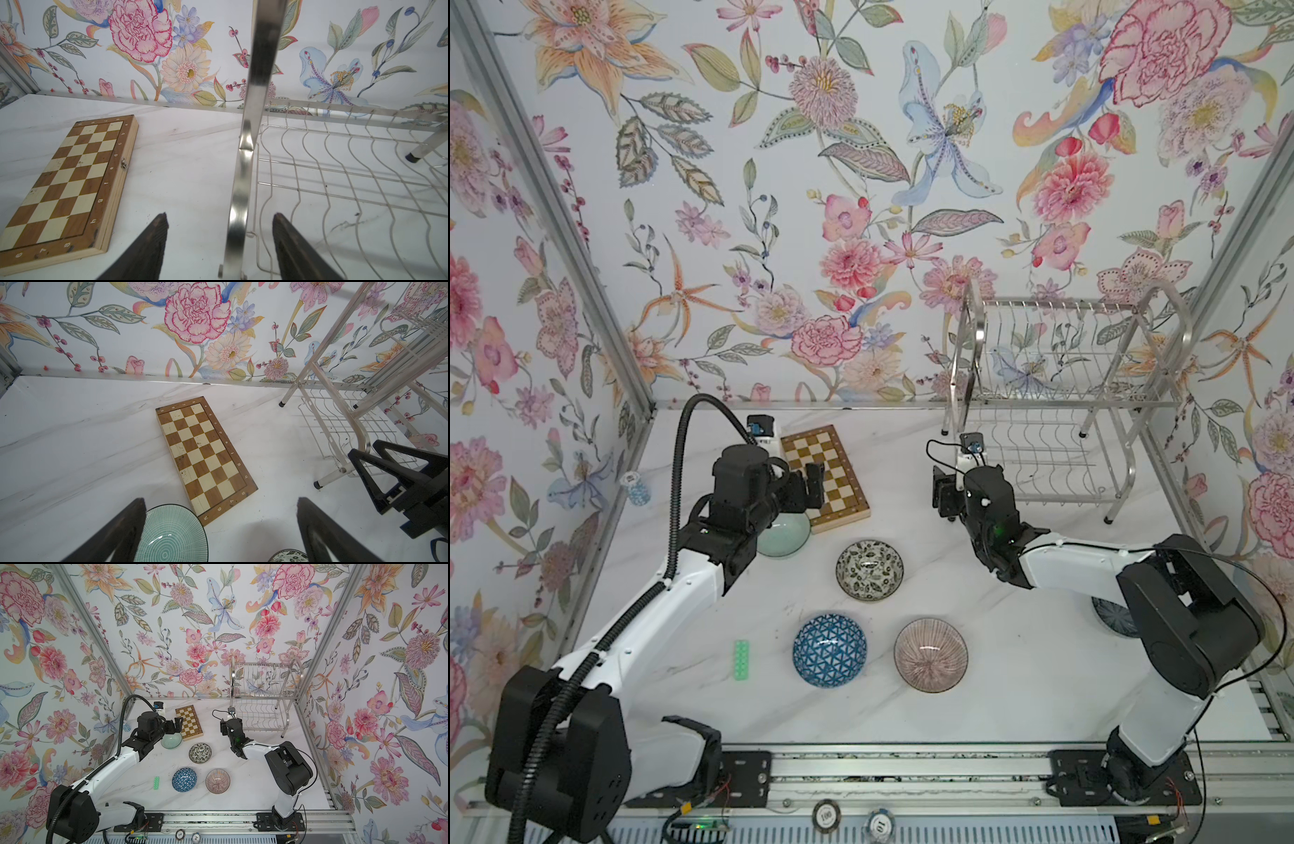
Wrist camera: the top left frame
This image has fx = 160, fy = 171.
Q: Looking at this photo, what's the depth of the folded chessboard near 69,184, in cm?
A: 23.8 cm
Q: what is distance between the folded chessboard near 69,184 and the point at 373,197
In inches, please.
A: 18.5 in
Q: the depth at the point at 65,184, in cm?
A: 23.7 cm
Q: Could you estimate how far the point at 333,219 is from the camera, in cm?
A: 22.7 cm
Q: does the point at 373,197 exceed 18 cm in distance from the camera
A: yes
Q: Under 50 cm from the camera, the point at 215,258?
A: yes
